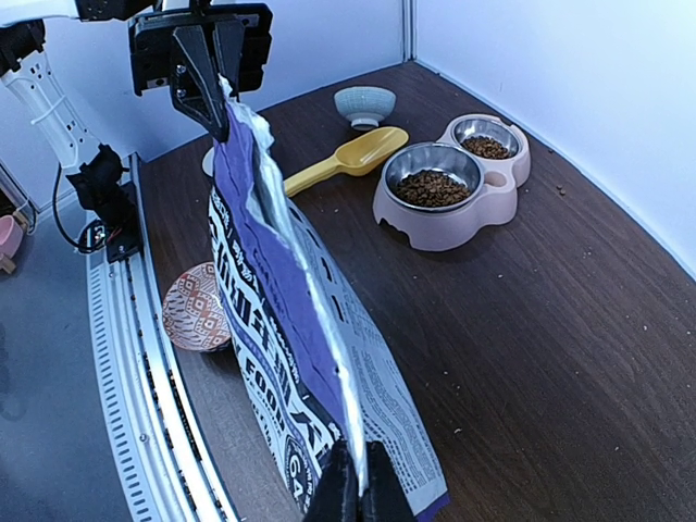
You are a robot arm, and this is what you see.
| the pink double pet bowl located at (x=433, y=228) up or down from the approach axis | down |
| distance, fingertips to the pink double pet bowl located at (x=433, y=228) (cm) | 39.6 |
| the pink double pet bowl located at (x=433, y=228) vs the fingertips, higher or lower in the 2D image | higher |
